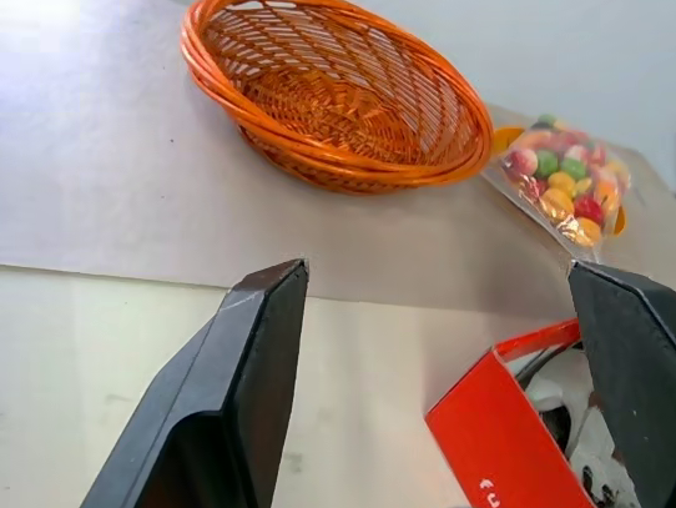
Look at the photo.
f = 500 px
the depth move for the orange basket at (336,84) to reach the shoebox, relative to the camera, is closer
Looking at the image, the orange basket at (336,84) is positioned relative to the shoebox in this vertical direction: up.
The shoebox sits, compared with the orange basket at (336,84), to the right in the photo.
